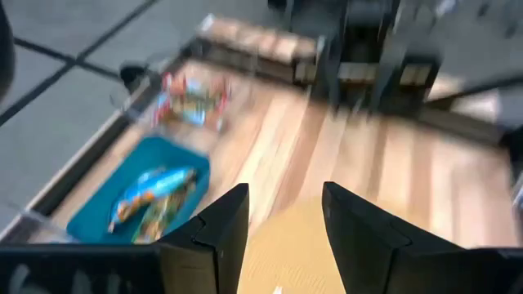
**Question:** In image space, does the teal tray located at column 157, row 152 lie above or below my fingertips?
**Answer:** above

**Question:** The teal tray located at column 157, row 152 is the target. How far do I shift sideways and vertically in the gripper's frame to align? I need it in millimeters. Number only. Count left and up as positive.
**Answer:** [195, -105]

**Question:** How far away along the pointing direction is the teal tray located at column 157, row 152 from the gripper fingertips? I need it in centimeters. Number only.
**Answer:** 33.0

